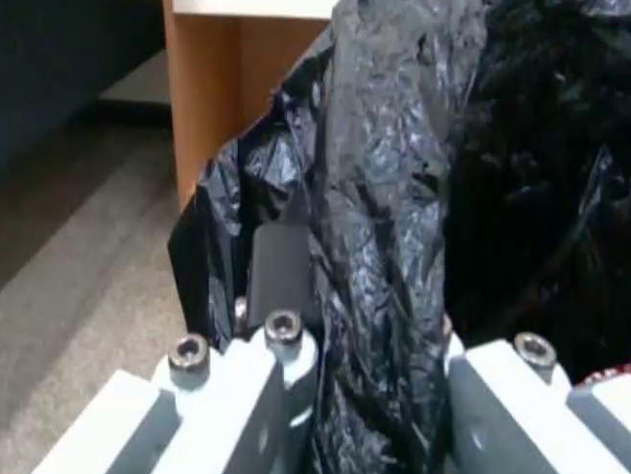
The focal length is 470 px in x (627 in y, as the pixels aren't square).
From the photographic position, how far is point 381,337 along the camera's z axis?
0.313ft

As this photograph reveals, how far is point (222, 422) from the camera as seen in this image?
7.6cm

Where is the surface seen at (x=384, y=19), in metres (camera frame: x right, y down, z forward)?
(0.017, -0.041, 0.120)

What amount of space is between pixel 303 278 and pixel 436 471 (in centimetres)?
4.1

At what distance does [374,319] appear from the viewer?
96mm

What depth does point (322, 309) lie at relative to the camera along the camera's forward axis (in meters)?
0.101

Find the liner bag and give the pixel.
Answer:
[439,159]

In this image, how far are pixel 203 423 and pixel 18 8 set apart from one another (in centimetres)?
55.4

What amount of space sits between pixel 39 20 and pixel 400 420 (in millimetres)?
585

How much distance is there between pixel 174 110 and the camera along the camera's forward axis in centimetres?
68.4

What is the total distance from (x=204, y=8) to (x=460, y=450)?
622 mm

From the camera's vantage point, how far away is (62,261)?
2.313 feet

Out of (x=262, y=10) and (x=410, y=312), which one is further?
(x=262, y=10)

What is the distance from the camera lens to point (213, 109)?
0.812 m

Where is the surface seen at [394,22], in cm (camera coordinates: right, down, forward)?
(2.0, -4.0, 11.9)

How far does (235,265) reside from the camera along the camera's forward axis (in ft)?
0.451

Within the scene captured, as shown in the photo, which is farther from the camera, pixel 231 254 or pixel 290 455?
pixel 231 254

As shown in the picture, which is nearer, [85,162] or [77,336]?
[77,336]
